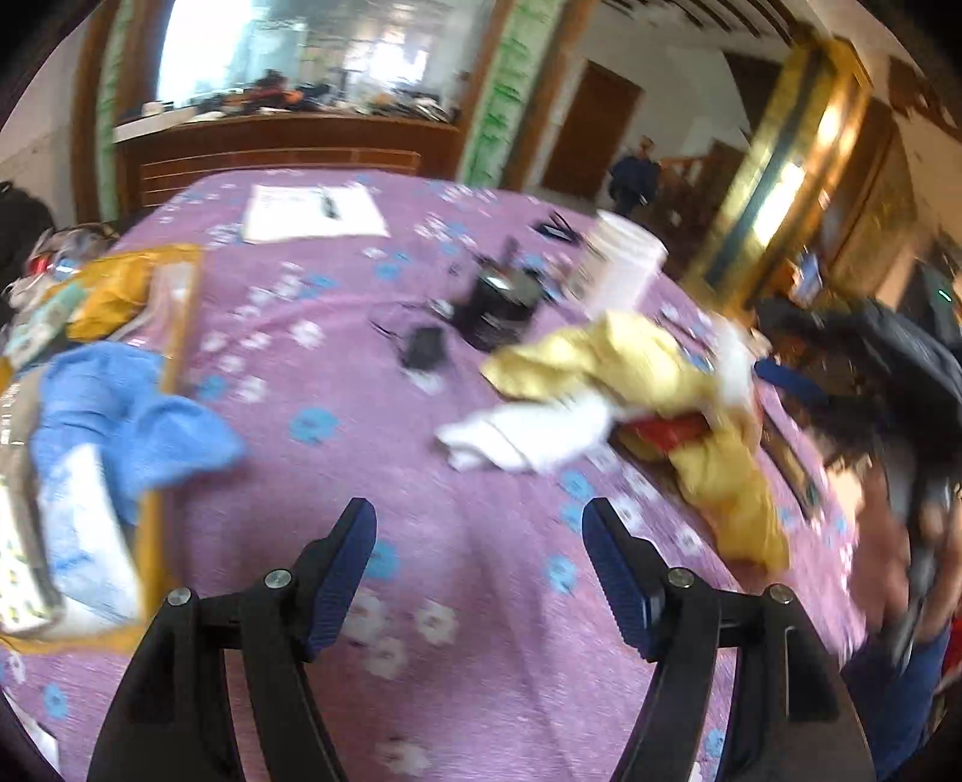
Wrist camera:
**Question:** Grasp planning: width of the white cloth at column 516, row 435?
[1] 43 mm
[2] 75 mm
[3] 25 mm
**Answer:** [1] 43 mm

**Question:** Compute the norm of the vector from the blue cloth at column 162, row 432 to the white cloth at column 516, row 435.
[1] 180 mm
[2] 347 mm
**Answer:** [1] 180 mm

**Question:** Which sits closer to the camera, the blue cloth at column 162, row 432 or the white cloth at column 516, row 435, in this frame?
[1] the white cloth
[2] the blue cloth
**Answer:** [2] the blue cloth

